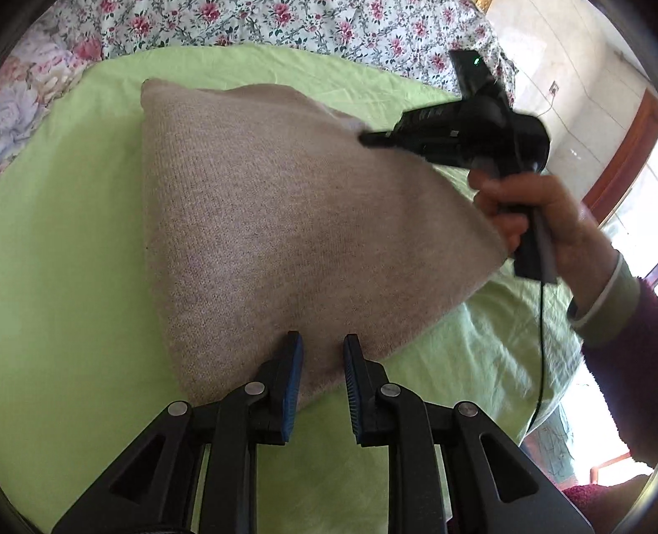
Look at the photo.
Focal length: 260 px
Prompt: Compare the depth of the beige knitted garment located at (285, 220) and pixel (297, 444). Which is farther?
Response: It's the beige knitted garment located at (285, 220).

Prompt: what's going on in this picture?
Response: a folded brown knit item lies on a light green cloth while someone holds a black handheld device over it, with the black gripper jaws at the bottom.

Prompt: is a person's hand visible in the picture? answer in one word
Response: yes

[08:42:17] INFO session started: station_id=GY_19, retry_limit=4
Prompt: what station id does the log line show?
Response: the station id is GY_19.

